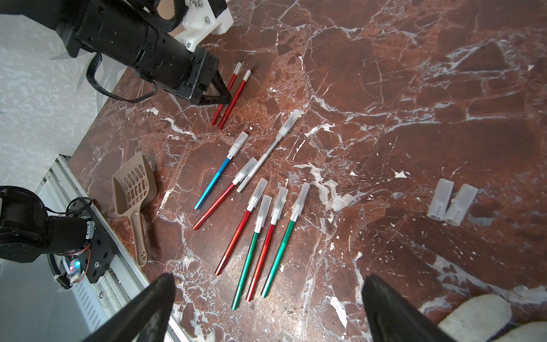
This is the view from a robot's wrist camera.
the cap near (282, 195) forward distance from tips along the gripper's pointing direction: 15.8 cm
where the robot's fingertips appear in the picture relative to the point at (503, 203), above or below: below
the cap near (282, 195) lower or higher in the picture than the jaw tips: higher
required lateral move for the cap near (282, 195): right
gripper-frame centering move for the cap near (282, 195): 1.9 cm to the right, then 5.5 cm down
